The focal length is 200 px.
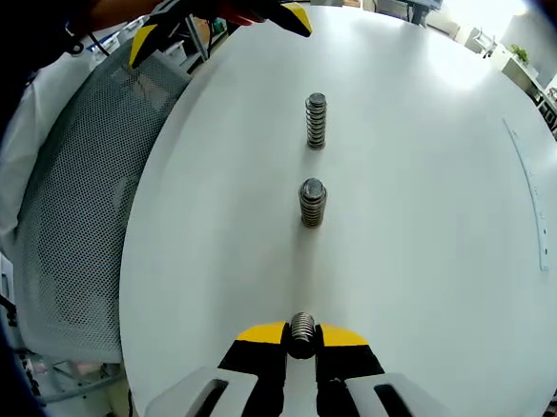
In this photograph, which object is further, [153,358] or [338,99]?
[338,99]

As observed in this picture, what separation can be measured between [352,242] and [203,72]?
33.4cm

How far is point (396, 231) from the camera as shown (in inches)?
5.78

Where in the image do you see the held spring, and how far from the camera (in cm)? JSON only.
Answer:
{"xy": [302, 332], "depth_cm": 9.2}

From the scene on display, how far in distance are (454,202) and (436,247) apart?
0.056m

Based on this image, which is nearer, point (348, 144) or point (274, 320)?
point (274, 320)

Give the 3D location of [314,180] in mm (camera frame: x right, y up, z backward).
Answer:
(19, 15, -107)

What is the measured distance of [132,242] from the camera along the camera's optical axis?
181 mm

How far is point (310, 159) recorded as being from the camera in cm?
17.9

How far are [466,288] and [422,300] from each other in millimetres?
58

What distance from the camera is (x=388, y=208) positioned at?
0.154 metres

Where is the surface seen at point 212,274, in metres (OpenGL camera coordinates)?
(-0.057, -0.054, -0.158)

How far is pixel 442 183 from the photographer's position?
0.504 feet

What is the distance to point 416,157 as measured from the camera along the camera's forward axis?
16.6 cm

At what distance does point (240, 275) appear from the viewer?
154mm

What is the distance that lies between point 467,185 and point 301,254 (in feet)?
0.654

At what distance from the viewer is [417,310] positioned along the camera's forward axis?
122mm

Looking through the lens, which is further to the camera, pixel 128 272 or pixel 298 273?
pixel 128 272
